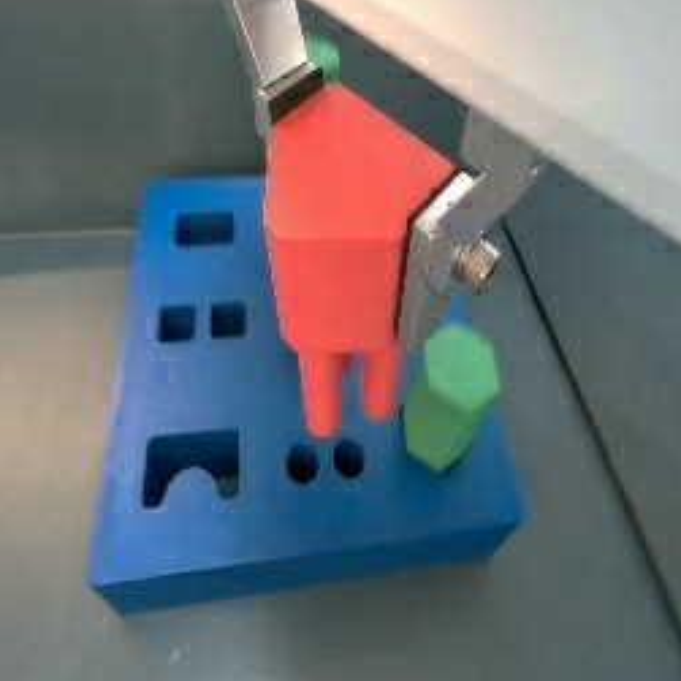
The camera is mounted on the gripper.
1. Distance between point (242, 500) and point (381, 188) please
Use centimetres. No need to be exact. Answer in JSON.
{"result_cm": 16}
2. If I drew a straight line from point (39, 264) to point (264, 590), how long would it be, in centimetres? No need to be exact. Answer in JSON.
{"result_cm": 28}
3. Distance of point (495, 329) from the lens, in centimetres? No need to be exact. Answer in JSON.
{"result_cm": 36}
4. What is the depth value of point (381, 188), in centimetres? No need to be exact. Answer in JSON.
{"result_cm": 12}
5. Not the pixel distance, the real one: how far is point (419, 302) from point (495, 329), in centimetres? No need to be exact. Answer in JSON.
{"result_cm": 27}
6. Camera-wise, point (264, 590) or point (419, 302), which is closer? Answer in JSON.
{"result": "point (419, 302)"}
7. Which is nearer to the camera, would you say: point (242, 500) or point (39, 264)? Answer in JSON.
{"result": "point (242, 500)"}
